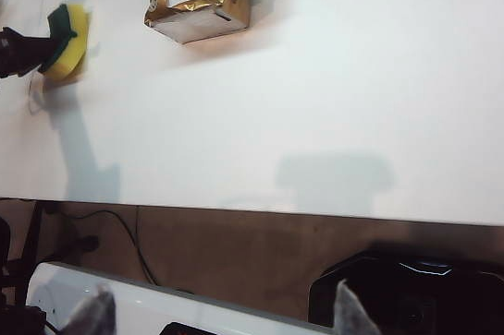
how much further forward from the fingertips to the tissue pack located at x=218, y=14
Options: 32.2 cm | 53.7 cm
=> 32.2 cm
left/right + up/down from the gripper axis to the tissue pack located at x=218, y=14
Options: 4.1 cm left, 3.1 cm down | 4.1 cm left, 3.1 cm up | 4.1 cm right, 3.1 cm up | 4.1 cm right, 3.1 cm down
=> 4.1 cm left, 3.1 cm down
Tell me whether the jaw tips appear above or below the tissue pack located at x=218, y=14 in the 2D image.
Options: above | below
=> below
